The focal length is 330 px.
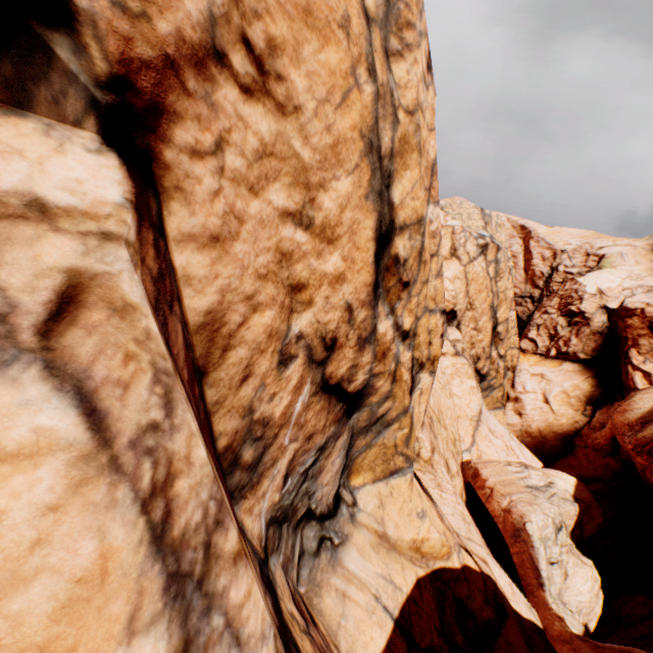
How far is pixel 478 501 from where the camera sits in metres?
19.2

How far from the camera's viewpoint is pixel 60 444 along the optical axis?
1.85 meters

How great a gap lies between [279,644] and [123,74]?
5.27 meters

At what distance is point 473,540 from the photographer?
12945 mm

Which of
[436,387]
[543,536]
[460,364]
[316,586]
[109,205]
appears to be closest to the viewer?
[109,205]

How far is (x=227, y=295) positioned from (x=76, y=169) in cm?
214

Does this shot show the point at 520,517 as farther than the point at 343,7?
Yes

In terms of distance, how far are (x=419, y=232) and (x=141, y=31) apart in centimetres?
731

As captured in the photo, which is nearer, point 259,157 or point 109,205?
point 109,205

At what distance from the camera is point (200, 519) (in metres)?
2.43

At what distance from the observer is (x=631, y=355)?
29.3m

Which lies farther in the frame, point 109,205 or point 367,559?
point 367,559

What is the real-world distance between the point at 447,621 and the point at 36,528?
1150cm

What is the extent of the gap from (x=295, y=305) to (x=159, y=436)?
3.90 m

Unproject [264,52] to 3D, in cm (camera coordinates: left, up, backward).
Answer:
(83, 370, -441)

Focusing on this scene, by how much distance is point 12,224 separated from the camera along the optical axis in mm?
2209

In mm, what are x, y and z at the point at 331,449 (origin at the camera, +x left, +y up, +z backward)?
(-122, -3257, -8648)

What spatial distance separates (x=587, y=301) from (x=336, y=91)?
3953 cm

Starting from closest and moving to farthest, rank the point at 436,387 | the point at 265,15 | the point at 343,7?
the point at 265,15, the point at 343,7, the point at 436,387

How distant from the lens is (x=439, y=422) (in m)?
17.8

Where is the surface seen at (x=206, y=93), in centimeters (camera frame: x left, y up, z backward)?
(138, 268, -375)

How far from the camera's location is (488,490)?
55.8 ft

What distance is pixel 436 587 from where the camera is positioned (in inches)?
378
